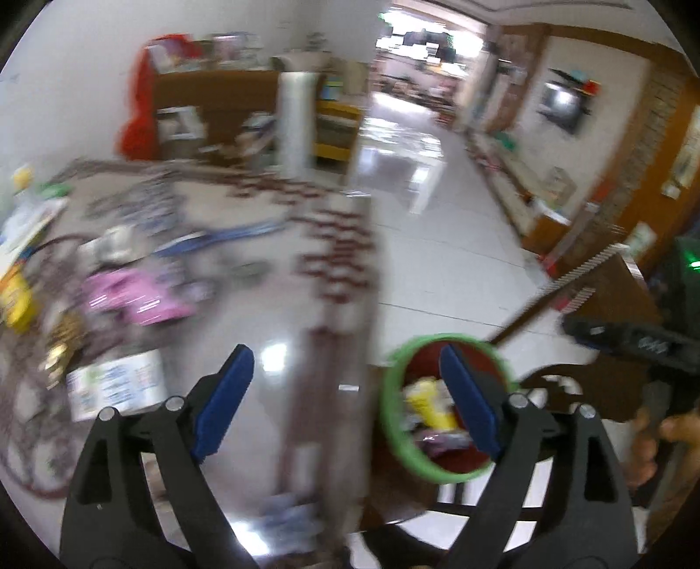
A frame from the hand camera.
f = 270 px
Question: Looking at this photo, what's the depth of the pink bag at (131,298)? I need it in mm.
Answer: 226

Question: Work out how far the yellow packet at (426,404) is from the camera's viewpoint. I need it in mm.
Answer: 436

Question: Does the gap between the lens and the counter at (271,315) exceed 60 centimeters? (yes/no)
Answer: No.

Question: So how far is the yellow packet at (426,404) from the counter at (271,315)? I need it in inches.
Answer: 13.0

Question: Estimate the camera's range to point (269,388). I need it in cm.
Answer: 23.6

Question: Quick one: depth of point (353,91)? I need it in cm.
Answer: 253.8

